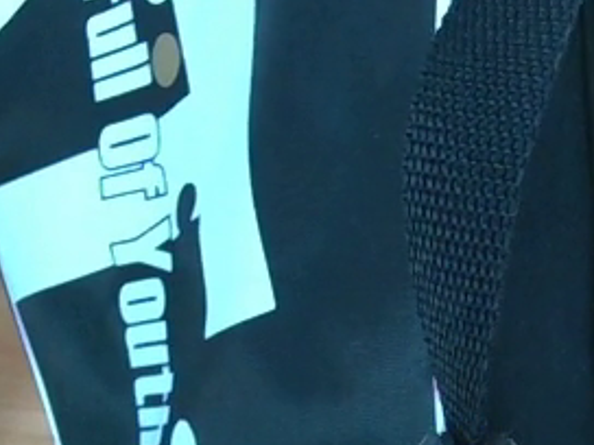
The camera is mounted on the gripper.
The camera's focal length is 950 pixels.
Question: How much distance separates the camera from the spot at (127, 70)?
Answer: Roughly 0.270 metres from the viewpoint.

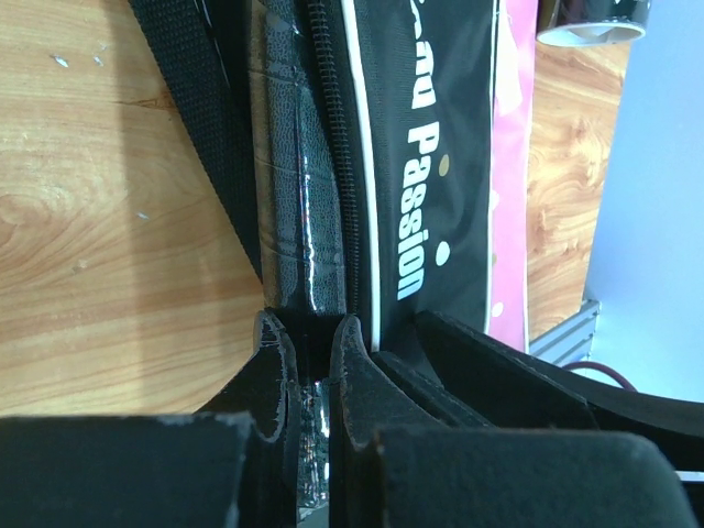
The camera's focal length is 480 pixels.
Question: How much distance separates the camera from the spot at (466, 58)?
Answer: Roughly 0.192 metres from the viewpoint.

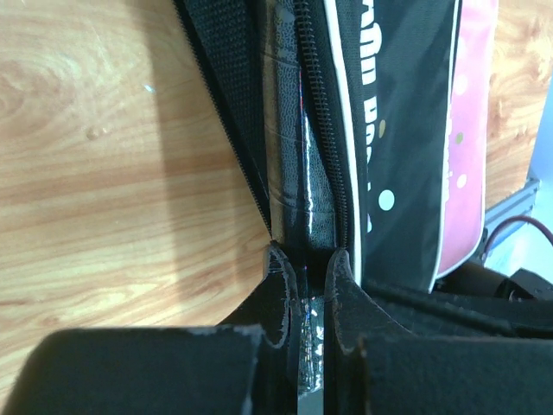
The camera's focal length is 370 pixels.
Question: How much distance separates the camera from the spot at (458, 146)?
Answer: Roughly 0.263 metres from the viewpoint.

